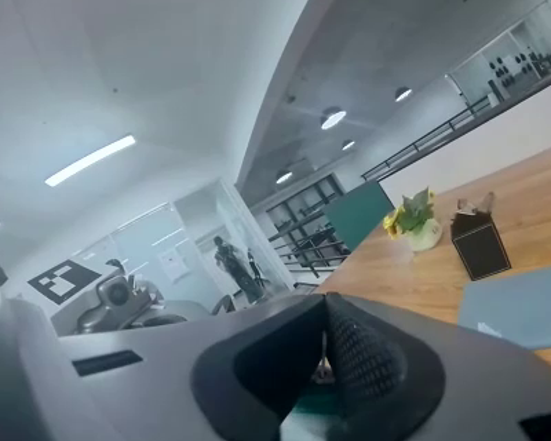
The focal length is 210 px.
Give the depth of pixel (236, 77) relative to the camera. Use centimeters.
Around 202.2 cm
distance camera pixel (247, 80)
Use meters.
Around 1.864 m
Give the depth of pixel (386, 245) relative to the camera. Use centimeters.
Around 78.1 cm
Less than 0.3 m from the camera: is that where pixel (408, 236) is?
No
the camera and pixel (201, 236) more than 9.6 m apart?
No
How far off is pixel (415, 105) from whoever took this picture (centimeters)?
Around 411.9 cm
